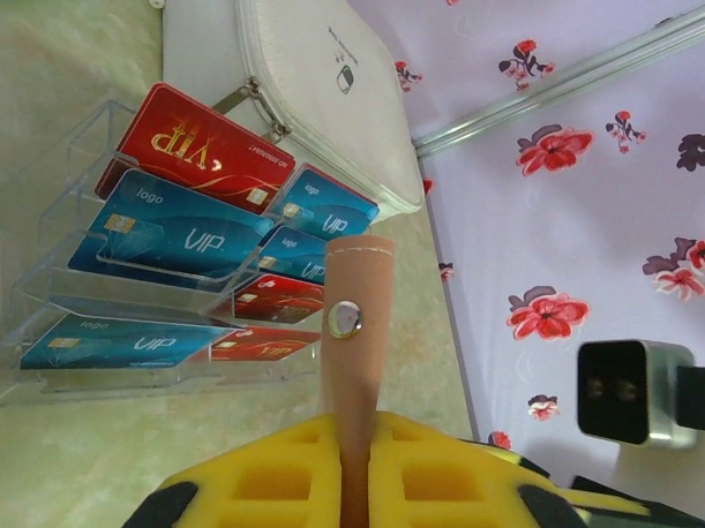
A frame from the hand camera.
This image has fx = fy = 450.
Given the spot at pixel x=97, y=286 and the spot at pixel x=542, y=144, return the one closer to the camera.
Between the spot at pixel x=97, y=286 and the spot at pixel x=542, y=144, the one that comes first in depth is the spot at pixel x=97, y=286.
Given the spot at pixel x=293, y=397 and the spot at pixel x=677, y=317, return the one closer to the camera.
Between the spot at pixel x=293, y=397 and the spot at pixel x=677, y=317, the one that comes first in depth is the spot at pixel x=293, y=397.
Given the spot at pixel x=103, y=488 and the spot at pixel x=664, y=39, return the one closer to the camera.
Between the spot at pixel x=103, y=488 and the spot at pixel x=664, y=39, the one that comes first in depth is the spot at pixel x=103, y=488.
